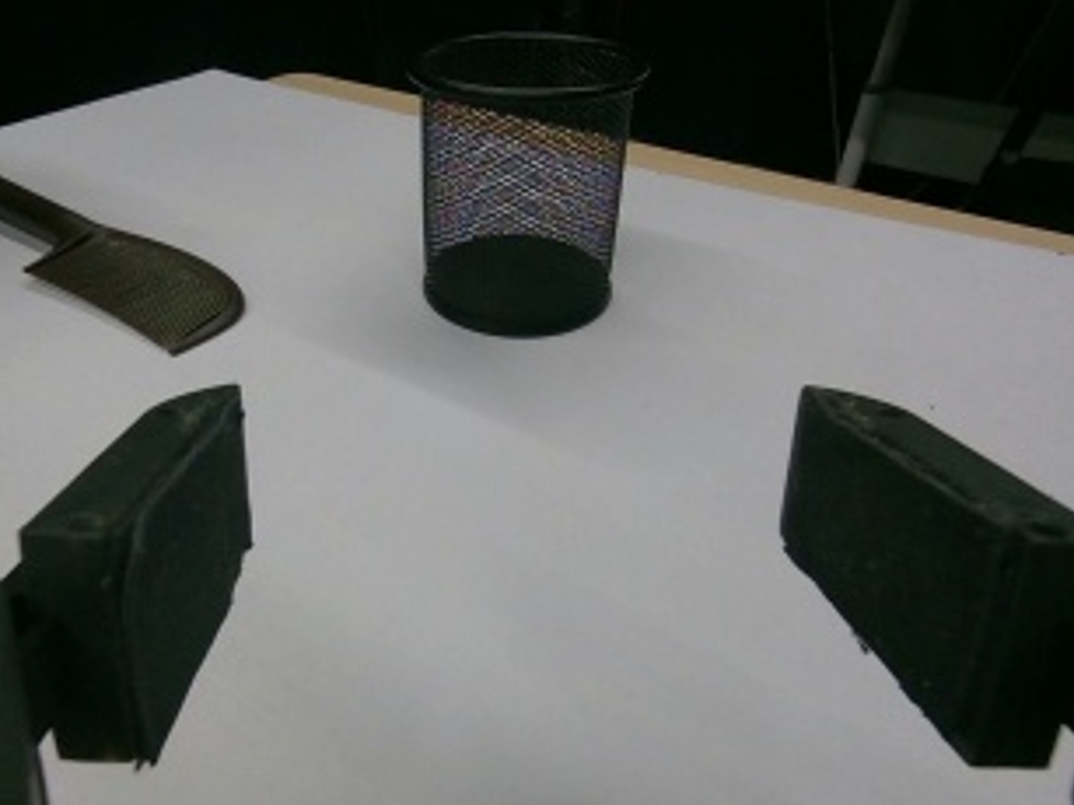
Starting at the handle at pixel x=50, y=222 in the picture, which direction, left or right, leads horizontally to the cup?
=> right
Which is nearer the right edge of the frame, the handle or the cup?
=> the cup
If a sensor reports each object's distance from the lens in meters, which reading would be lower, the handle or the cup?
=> the cup
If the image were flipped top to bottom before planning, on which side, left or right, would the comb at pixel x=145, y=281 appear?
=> left
